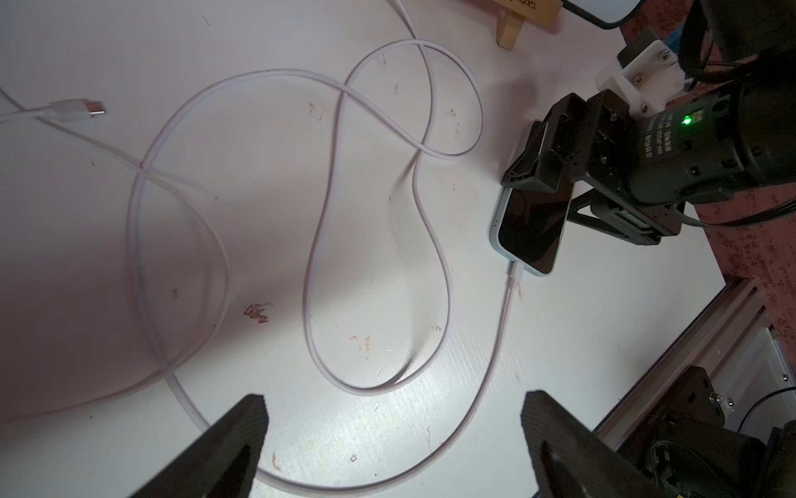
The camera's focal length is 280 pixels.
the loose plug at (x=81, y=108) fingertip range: 9.8 inches
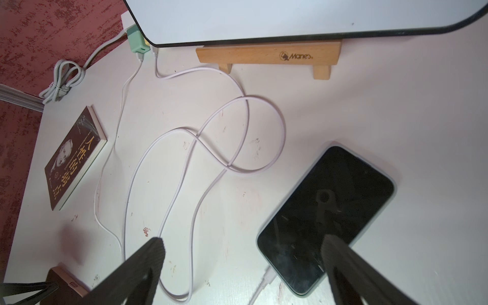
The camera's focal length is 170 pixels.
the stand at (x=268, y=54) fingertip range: 7.8 inches
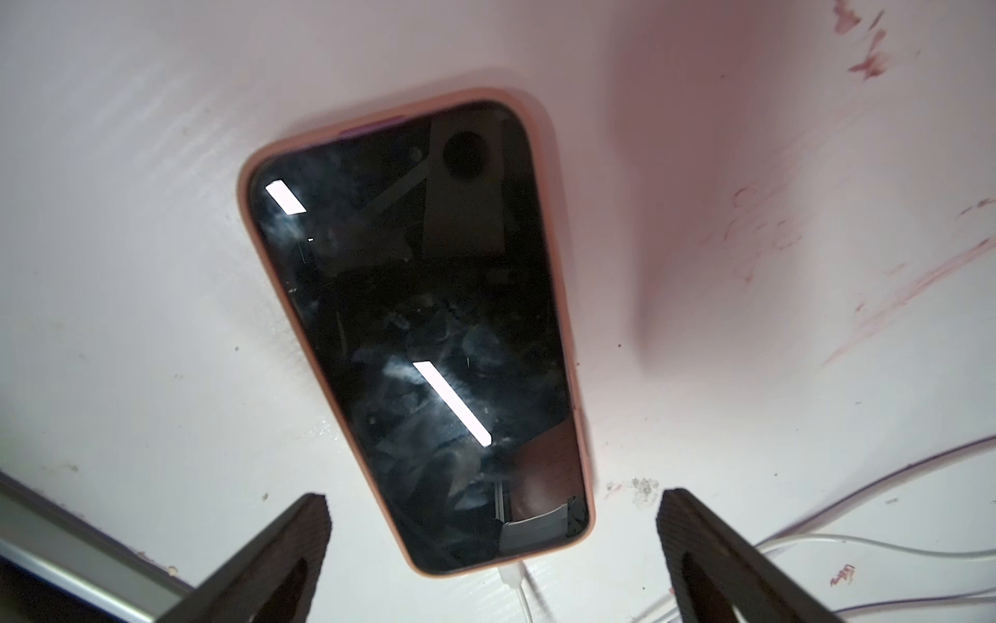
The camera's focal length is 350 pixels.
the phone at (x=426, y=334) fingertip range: 1.9 inches
